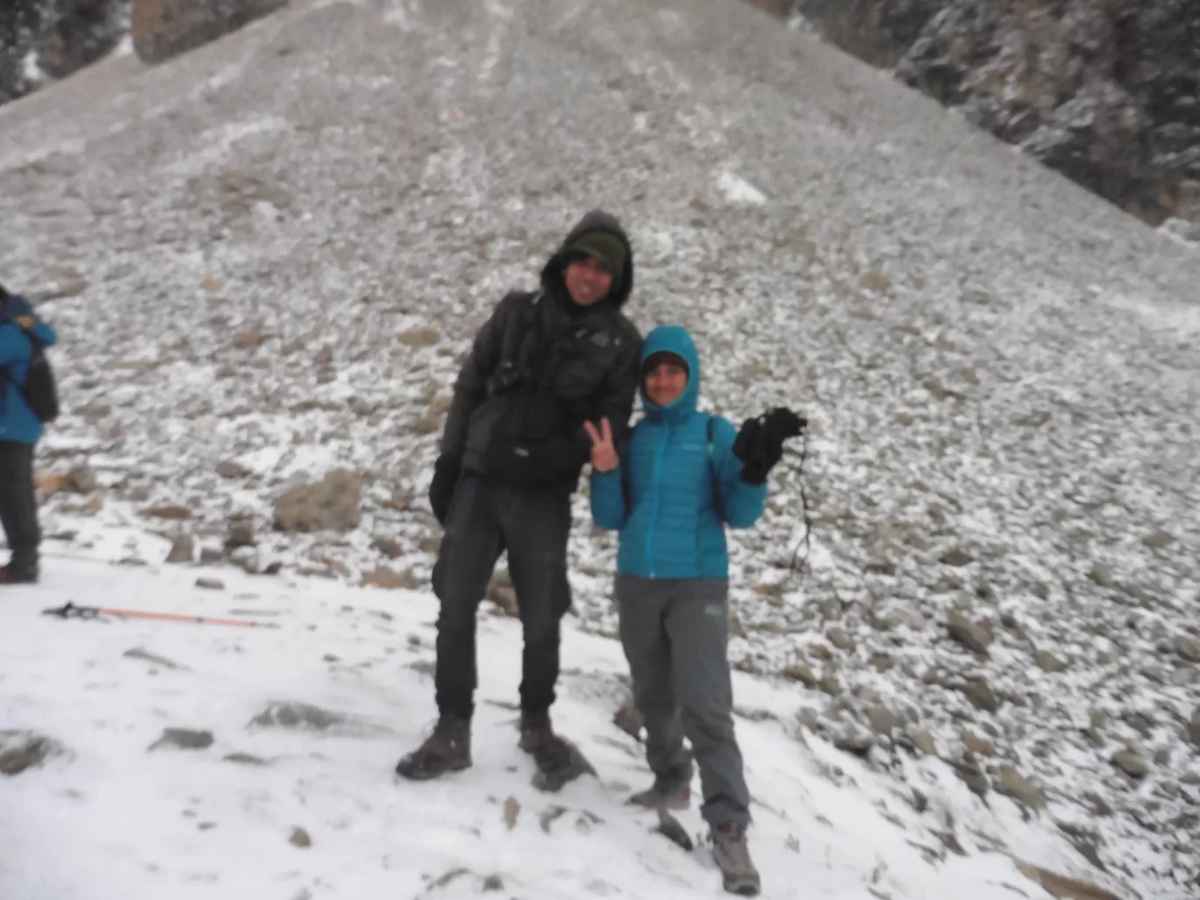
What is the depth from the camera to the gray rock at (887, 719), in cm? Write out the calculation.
Opposite edges: (866, 715), (902, 715)
Physical size across the view ≈ 26.1 cm
Size in the image = 902 - 866 = 36 px
Focal length ≈ 750 px
Depth = focal length · physical size / size in the image = 750 · 26.1 / 36 = 543.8 cm
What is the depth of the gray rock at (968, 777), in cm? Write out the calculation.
Opposite edges: (948, 760), (983, 797)
Physical size across the view ≈ 34.4 cm
Size in the image = √((983 - 948)² + (797 - 760)²) = 51 px
Depth = focal length · physical size / size in the image = 750 · 34.4 / 51 = 505.9 cm
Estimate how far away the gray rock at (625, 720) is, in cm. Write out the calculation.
Opposite edges: (630, 699), (630, 737)
Physical size across the view ≈ 22.8 cm
Size in the image = 737 - 699 = 38 px
Depth = focal length · physical size / size in the image = 750 · 22.8 / 38 = 450.0 cm
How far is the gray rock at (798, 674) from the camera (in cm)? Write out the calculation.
Opposite edges: (784, 667), (819, 683)
Physical size across the view ≈ 29.9 cm
Size in the image = √((819 - 784)² + (683 - 667)²) = 38 px
Depth = focal length · physical size / size in the image = 750 · 29.9 / 38 = 590.1 cm
